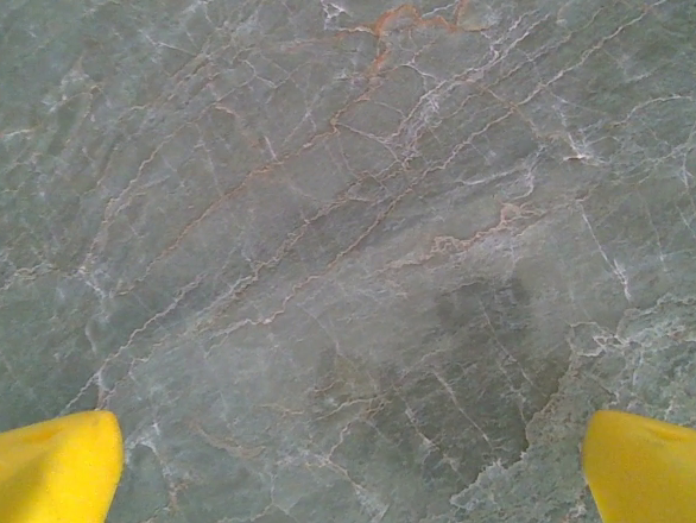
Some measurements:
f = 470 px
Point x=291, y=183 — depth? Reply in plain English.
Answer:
In this image, the depth of point x=291, y=183 is roughly 0.169 meters.
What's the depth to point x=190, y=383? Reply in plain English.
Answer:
The depth of point x=190, y=383 is 0.172 meters.
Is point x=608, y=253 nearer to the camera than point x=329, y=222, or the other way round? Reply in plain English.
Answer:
In this photo, of point x=329, y=222 and point x=608, y=253, the one closer to the camera is point x=608, y=253.
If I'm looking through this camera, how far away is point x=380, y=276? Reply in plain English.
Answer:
From the lens, point x=380, y=276 is about 0.157 meters away.
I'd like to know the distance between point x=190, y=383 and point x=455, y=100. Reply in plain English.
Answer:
From point x=190, y=383 to point x=455, y=100 it is 0.138 meters.
